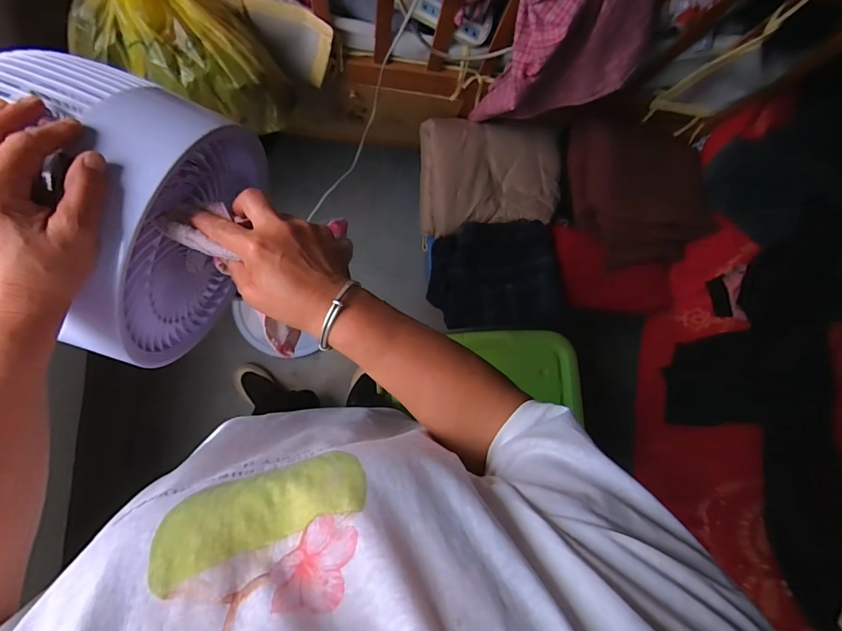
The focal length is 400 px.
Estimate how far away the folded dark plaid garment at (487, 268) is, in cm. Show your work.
Edge pixels: (427, 290), (564, 291)
True size ≈ 32.7 cm
Apparent size = √((564 - 427)² + (291 - 290)²) = 137 px
Distance = focal length · true size / apparent size = 400 · 32.7 / 137 = 95.5 cm
